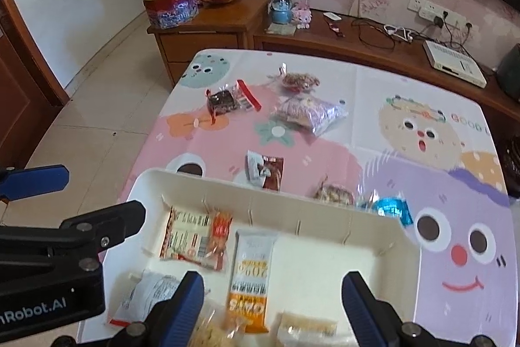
(1) If every pixel's x were replaced by width minus x, which side would the tray seen at (397,255) land on, right or left?
Solution: Left
(2) Which border of the frame, left or right, lies furthest from the tray seen at (397,255)?
Solution: Left
